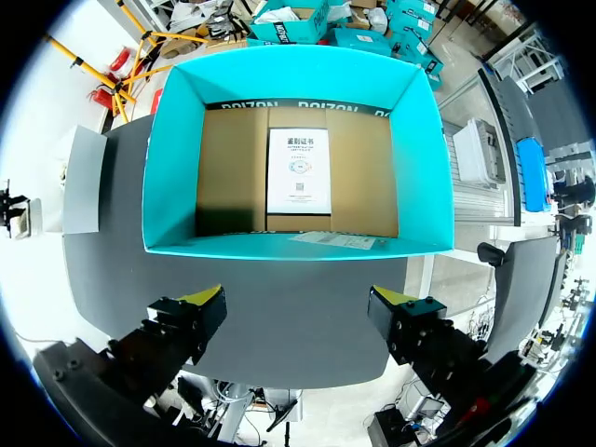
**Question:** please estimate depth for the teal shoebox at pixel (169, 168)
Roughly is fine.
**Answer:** 24 cm.

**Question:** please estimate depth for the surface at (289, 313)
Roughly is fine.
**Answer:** 35 cm.

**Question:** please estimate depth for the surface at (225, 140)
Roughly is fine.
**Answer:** 34 cm.

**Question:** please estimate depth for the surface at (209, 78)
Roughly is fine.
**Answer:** 24 cm.

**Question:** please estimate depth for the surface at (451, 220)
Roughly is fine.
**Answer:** 20 cm.

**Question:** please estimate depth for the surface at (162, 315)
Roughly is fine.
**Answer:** 6 cm.

